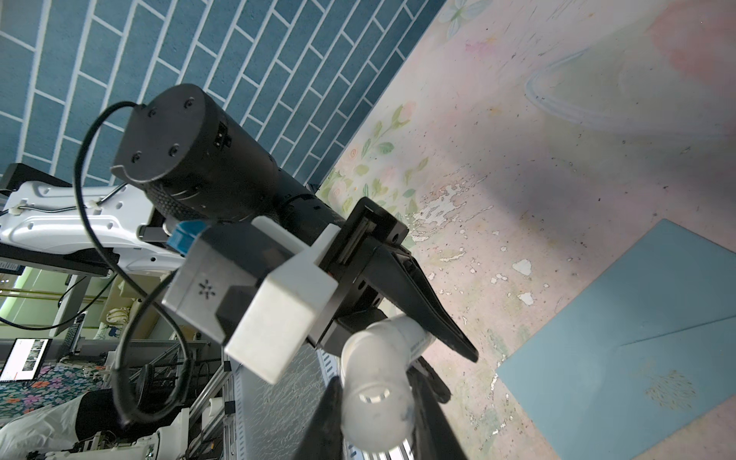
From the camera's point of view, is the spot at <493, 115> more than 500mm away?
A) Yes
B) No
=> B
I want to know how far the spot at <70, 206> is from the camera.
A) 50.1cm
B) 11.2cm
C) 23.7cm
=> C
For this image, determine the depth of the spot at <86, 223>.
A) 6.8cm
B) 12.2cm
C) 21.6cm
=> C
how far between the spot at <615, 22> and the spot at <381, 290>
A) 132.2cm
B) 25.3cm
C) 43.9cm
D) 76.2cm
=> C
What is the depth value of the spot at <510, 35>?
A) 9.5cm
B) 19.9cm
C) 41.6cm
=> C
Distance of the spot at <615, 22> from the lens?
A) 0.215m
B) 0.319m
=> B
